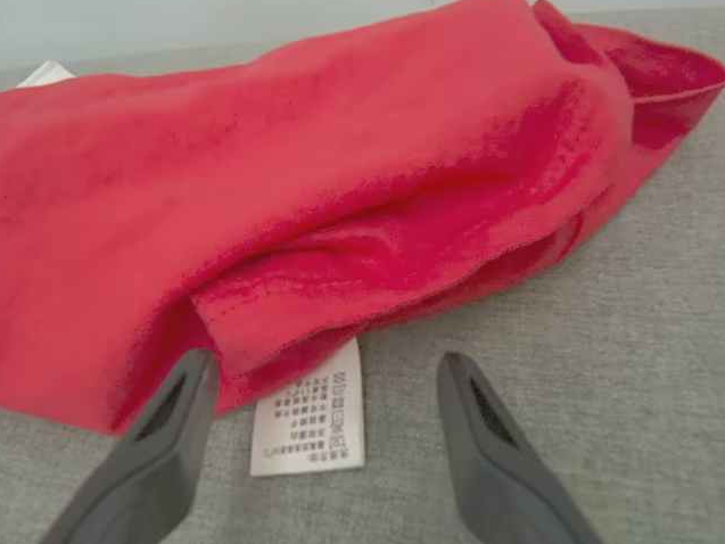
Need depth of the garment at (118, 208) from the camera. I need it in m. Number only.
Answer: 0.129
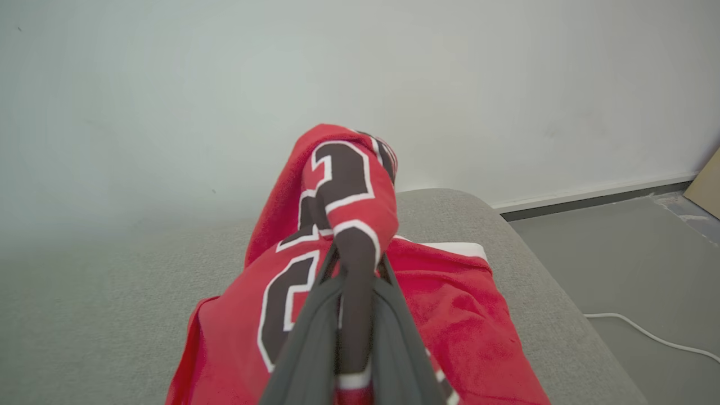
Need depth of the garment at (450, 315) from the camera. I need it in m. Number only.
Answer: 0.185
